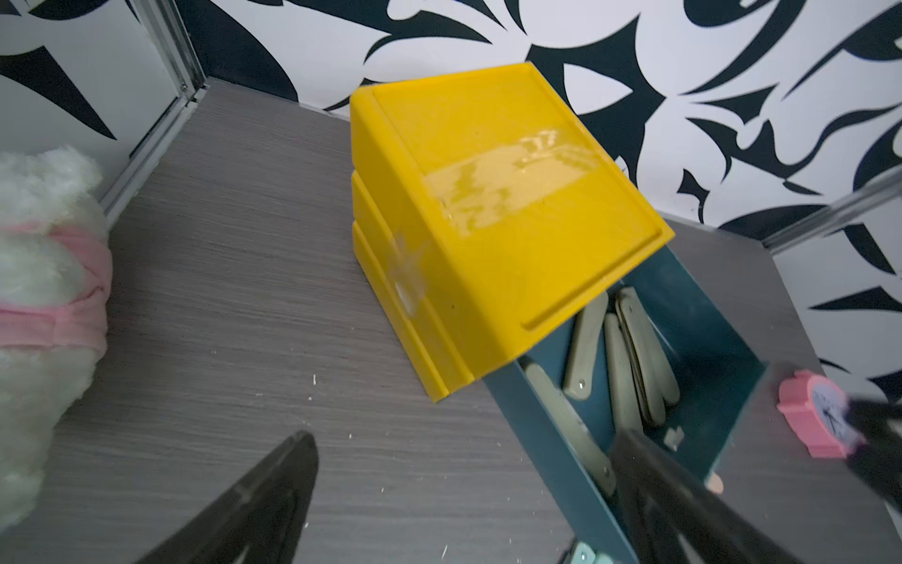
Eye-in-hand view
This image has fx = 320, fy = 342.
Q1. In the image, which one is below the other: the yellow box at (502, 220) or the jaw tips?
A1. The jaw tips

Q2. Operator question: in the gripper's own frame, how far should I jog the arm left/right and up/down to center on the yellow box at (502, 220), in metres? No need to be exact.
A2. Right by 0.03 metres, then up by 0.02 metres

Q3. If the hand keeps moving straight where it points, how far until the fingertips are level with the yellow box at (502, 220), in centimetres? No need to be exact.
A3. About 14 centimetres

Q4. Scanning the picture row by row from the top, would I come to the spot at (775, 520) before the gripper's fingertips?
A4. No

